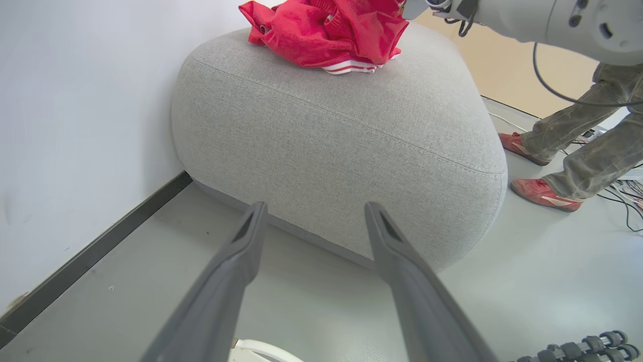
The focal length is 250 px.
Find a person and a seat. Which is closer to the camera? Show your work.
Person: at (577, 126), depth ≈ 96.8 cm
Seat: at (326, 151), depth ≈ 34.4 cm
Depths: 34.4 < 96.8
Answer: seat
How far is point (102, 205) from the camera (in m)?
0.407
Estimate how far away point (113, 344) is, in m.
0.342
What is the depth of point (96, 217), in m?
0.406
